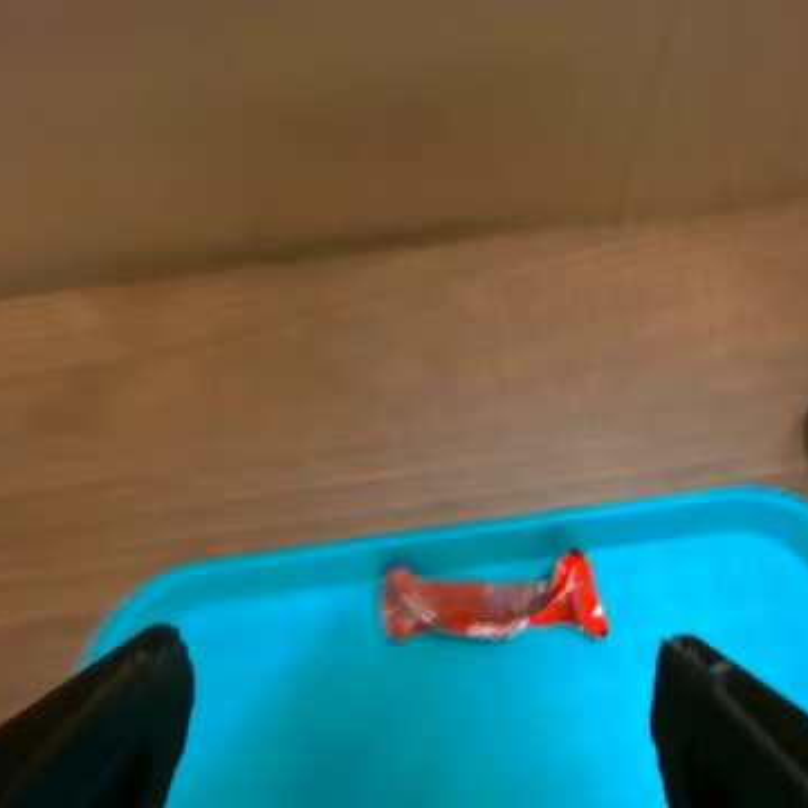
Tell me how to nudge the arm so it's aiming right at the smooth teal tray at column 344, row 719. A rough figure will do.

Left 3 cm, down 16 cm.

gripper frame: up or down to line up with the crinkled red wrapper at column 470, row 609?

Down.

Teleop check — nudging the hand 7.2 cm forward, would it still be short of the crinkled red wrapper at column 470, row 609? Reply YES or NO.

YES.

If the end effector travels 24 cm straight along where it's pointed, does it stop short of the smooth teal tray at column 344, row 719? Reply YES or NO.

NO.

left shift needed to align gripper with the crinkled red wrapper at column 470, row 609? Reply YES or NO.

NO.

